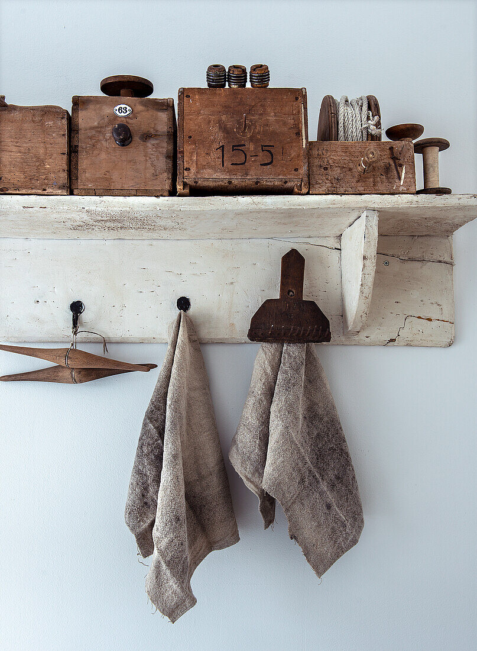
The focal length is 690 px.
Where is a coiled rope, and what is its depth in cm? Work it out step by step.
Pixel: (355, 119)
Edge pixels: (341, 97), (367, 138)
Size in the image = √((367 − 341)² + (138 − 97)²) = 49 px
True size ≈ 7.2 cm
Depth = focal length × true size ÷ size in the image = 690 × 7.2 ÷ 49 = 101.4 cm
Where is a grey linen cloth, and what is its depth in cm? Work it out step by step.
Pixel: (180, 479)
Edge pixels: (175, 619), (182, 312)
Size in the image = √((182 − 175)² + (619 − 312)²) = 307 px
True size ≈ 47.1 cm
Depth = focal length × true size ÷ size in the image = 690 × 47.1 ÷ 307 = 105.9 cm
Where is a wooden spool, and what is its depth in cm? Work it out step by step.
Pixel: (333, 118)
Edge pixels: (318, 122), (380, 112)
Size in the image = √((380 − 318)² + (122 − 112)²) = 63 px
True size ≈ 9.4 cm
Depth = focal length × true size ÷ size in the image = 690 × 9.4 ÷ 63 = 103.0 cm
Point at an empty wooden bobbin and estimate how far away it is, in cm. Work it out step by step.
Pixel: (431, 164)
Edge pixels: (430, 138), (433, 194)
Size in the image = √((433 − 430)² + (194 − 138)²) = 56 px
True size ≈ 8.5 cm
Depth = focal length × true size ÷ size in the image = 690 × 8.5 ÷ 56 = 104.7 cm
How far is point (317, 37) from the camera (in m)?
1.23
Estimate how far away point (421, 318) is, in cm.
115.3
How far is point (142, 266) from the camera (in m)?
1.15
